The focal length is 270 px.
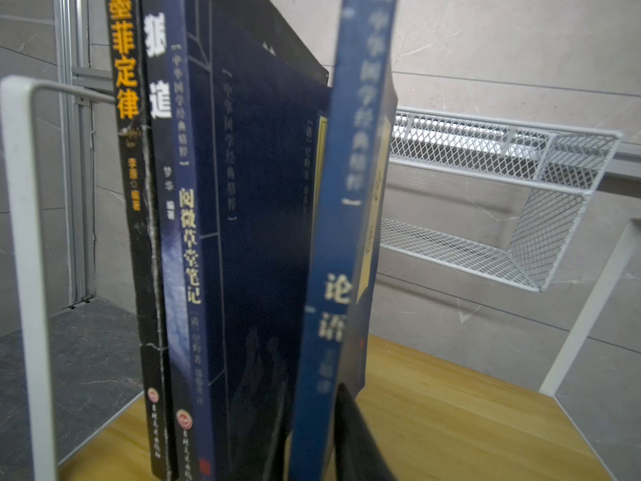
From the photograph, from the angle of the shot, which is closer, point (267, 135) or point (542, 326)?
point (267, 135)

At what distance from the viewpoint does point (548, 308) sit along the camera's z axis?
1.165ft

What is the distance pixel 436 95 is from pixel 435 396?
31.9cm

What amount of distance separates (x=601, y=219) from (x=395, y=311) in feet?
0.85

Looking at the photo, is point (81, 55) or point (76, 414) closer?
point (76, 414)

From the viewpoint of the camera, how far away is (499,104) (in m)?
0.33

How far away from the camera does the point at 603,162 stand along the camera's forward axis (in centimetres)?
21.3

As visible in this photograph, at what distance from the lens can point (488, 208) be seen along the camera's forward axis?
13.94 inches

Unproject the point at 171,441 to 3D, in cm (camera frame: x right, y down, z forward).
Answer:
(-6.6, 8.4, 11.7)

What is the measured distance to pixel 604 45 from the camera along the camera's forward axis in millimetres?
296

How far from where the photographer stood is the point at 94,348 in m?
0.45

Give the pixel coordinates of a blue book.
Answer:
(330, 250)

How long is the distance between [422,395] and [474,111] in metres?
0.31

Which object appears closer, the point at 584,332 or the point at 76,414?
the point at 584,332

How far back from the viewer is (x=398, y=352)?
254mm

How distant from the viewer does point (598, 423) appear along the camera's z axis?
1.185ft

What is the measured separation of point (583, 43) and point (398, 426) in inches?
15.89

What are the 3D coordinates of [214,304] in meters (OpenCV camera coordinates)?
(-0.037, 0.021, 0.093)
